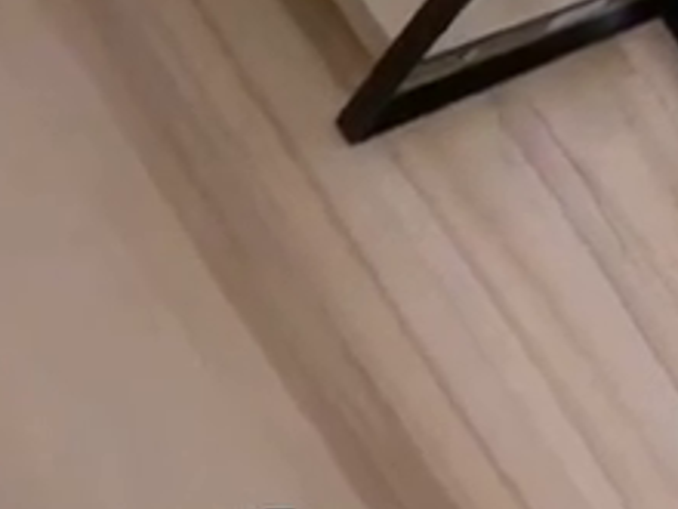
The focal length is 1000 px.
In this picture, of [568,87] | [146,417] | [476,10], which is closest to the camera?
[146,417]

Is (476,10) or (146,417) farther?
(476,10)

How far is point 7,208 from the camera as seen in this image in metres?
0.304

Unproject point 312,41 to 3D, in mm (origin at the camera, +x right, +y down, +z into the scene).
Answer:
(-8, -76, 378)

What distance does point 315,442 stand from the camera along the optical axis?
0.309 meters

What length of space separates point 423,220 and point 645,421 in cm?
11.4

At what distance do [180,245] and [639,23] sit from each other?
26.0 cm

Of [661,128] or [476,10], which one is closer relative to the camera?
[476,10]

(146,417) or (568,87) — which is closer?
(146,417)

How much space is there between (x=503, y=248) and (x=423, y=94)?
6.6cm

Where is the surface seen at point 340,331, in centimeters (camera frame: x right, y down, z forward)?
(0.1, 2.6, 33.0)

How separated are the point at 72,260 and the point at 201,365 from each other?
0.047m

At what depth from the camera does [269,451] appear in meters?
0.302

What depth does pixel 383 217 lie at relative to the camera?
357 millimetres

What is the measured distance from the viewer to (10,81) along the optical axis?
321 millimetres

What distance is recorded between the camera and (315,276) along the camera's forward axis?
33.6 centimetres

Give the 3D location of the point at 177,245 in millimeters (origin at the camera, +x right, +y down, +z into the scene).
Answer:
(-48, -2, 320)

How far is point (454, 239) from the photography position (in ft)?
1.203

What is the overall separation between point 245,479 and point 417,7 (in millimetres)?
151

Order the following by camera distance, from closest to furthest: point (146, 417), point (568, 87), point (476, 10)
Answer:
point (146, 417) → point (476, 10) → point (568, 87)

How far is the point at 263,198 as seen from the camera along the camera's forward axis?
340mm

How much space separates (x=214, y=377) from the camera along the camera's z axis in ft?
1.001

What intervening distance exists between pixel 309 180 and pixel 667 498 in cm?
17.5
